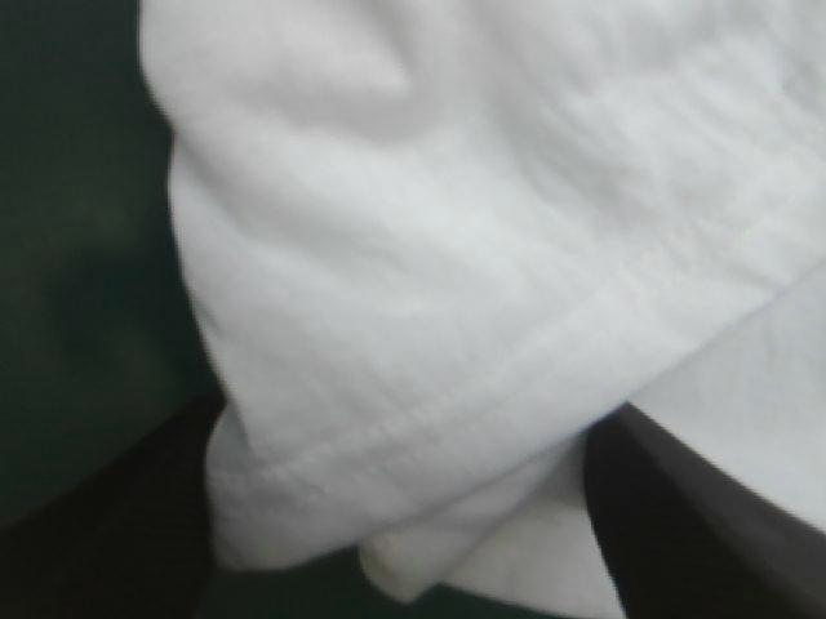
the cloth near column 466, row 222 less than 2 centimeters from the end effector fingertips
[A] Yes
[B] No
B
